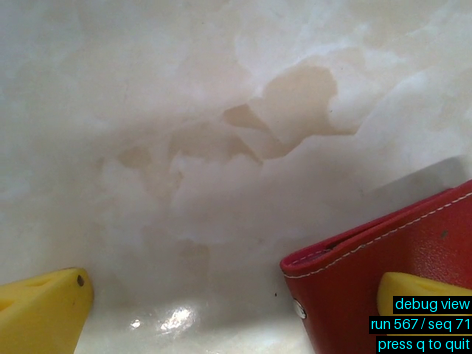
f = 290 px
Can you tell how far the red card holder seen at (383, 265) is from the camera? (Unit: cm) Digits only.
9.5
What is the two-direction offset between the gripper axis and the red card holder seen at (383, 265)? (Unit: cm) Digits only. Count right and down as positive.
[+4.9, -0.5]
